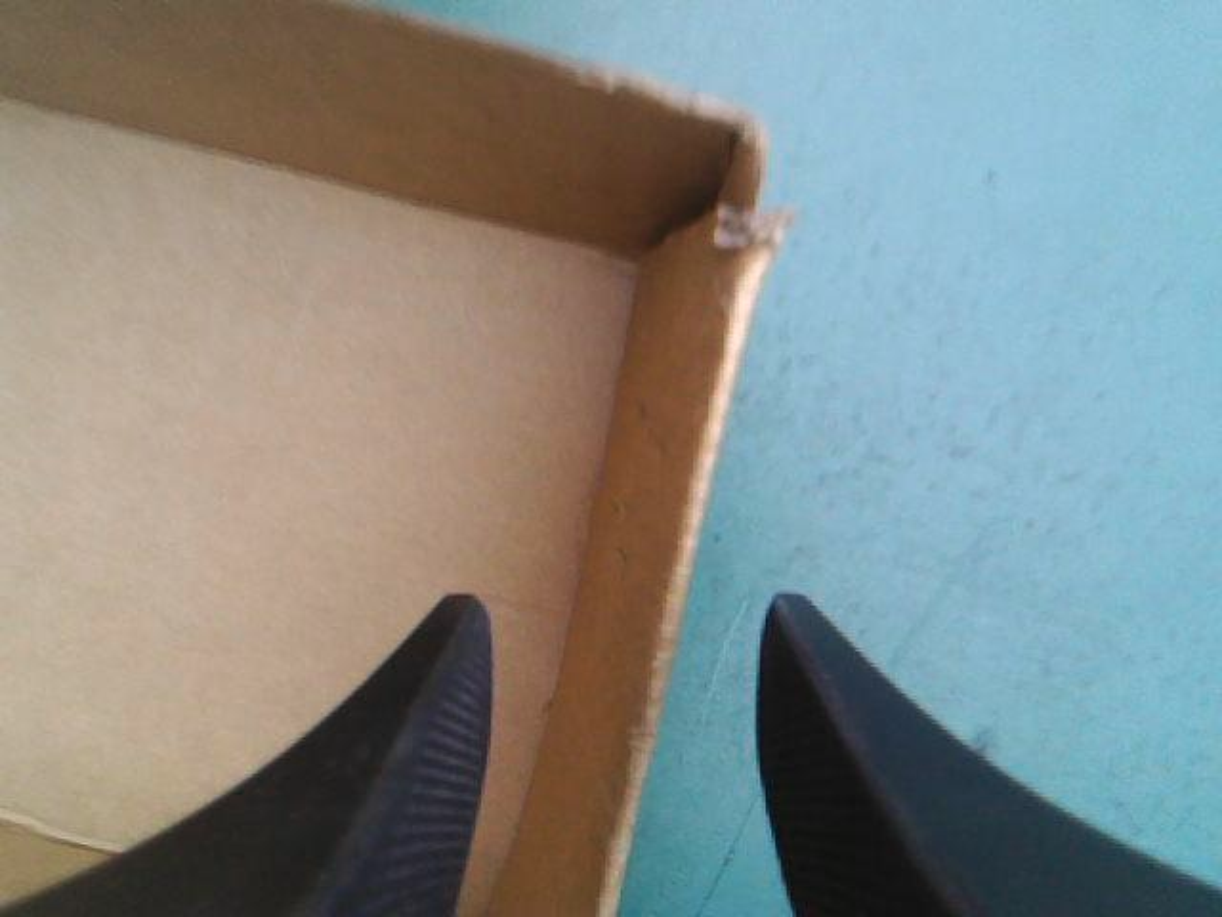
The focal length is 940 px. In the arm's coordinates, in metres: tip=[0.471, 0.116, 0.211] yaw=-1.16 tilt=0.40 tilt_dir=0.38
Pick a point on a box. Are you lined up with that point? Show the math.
Box: at (375, 295)
Going straight down, the gripper lands at: (606, 563)
Gap right in the picture ≈ -0.060 m
Gap up in the picture ≈ 0.065 m
Picture right, in the arm's axes = (cos(yaw), sin(yaw)) = (cos(-1.16), sin(-1.16)) = (0.399, -0.917)
Picture up, in the arm's axes = (-sin(yaw), cos(yaw)) = (0.917, 0.399)
Move = gap right * picture right + gap up * picture up = -0.060 * (0.399, -0.917) + 0.065 * (0.917, 0.399) = (0.036, 0.081) m
New position = tip + move = (0.471, 0.116) + (0.036, 0.081) = (0.507, 0.197) m
Distance to move = sqrt(0.036^2 + 0.081^2) = 0.089 m
Lined up (within 0.02 m)? 0.089 >= 0.02, so no
